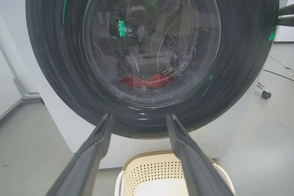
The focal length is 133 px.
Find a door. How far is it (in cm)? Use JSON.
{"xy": [57, 82], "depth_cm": 26.8}
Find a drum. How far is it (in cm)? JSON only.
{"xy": [182, 35], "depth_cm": 30.7}
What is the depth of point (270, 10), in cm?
21.1
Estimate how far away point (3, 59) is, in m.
0.814
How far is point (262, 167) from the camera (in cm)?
48.4
